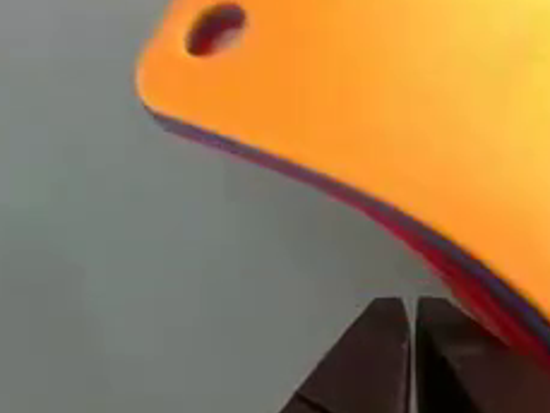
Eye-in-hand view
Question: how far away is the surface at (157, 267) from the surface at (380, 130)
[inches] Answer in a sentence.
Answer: The segment joining the surface at (380, 130) and the surface at (157, 267) has a length of 3.0 inches.

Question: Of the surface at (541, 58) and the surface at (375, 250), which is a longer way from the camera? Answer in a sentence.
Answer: Checking the surface at (541, 58) against the surface at (375, 250), the farther from the camera turns out to be the surface at (375, 250).

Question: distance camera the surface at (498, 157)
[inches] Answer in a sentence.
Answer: Along the camera's viewing axis, the surface at (498, 157) is 3.6 inches out.

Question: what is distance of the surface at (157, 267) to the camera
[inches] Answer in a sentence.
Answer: The distance from the camera to the surface at (157, 267) comes out to 6.4 inches.

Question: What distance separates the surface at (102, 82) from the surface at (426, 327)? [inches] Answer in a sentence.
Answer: As the crow flies, the surface at (102, 82) to the surface at (426, 327) is 4.3 inches.

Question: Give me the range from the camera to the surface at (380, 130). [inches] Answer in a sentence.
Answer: The distance between the lens and the surface at (380, 130) is 3.9 inches.

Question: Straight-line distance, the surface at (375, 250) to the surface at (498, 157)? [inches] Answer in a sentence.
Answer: The surface at (498, 157) lies at a distance from the surface at (375, 250) of about 2.6 inches.

